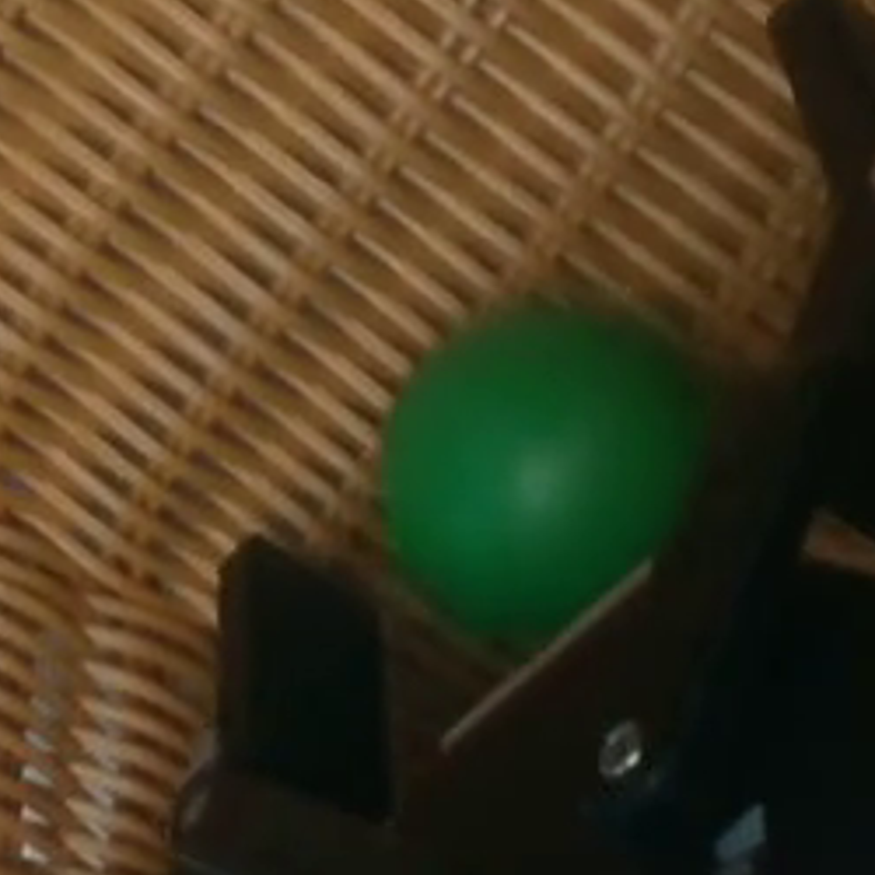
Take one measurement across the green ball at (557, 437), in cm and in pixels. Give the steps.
Real size ≈ 4.4 cm
Edges: (410, 585), (662, 332)
Size in the image = √((662 - 410)² + (585 - 332)²) = 357 px
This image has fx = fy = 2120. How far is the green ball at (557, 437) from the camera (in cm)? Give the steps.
Distance = focal length · real size / size in the image = 2120 · 4.4 / 357 = 26.1 cm
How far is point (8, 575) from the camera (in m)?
0.299
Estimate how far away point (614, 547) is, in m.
0.253
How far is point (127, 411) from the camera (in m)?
0.295
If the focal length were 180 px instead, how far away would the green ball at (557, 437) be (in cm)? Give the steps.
Distance = focal length · real size / size in the image = 180 · 4.4 / 357 = 2.2 cm
